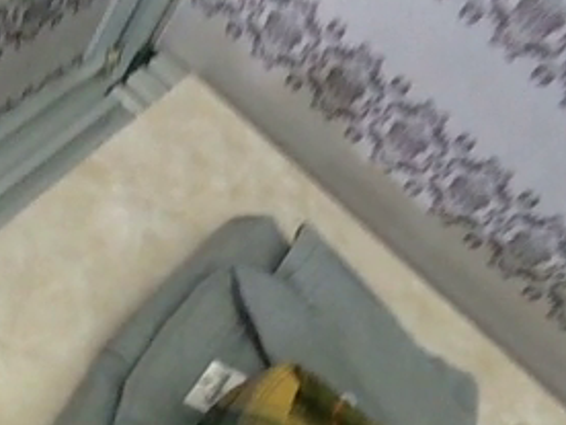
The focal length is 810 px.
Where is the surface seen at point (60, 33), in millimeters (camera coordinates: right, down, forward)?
(-155, -124, 552)

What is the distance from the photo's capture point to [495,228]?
604 millimetres

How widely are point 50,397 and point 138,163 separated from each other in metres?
0.181

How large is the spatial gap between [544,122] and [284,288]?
0.204 meters

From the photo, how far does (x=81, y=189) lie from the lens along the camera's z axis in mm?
515

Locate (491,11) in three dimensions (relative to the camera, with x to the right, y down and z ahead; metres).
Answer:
(0.129, -0.125, 0.514)

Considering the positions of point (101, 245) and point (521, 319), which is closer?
point (101, 245)

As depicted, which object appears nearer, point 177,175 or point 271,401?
point 271,401

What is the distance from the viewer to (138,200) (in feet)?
1.751

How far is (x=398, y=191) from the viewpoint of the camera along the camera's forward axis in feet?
2.047

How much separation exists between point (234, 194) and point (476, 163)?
17.2cm

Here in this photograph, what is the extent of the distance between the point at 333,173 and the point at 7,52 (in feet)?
0.859

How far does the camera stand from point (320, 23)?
1.875 ft

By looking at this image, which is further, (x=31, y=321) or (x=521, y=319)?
(x=521, y=319)

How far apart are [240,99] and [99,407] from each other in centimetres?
28.8

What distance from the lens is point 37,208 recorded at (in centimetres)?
49.2

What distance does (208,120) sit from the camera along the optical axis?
0.605 meters

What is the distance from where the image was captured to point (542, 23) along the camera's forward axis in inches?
19.83

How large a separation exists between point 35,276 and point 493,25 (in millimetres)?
322

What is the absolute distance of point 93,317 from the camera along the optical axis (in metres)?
0.472

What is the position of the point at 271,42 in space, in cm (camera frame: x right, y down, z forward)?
(-0.9, -12.6, 59.8)
